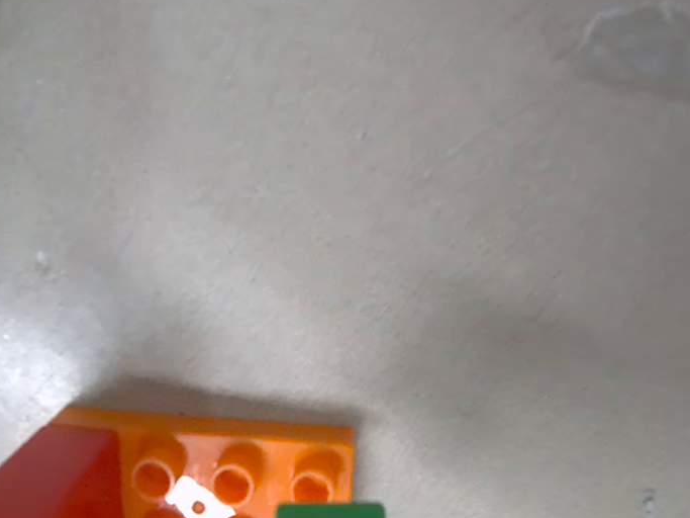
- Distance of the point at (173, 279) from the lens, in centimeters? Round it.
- approx. 14 cm
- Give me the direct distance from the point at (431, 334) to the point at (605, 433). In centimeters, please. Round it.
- approx. 4 cm
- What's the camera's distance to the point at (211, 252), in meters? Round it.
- approx. 0.14 m
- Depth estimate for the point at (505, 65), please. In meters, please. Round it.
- approx. 0.13 m
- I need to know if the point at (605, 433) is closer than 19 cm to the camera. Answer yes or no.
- yes
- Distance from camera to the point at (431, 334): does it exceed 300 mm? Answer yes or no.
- no
